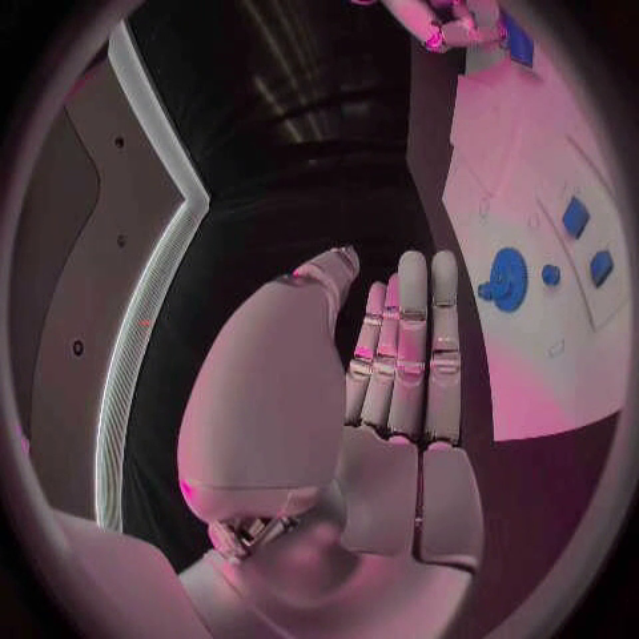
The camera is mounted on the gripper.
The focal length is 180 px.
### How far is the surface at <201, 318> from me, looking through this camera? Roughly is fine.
35 in

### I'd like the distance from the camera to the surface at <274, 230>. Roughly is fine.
36 in

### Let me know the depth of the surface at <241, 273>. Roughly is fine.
35 in

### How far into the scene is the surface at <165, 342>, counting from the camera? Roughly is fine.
38 in

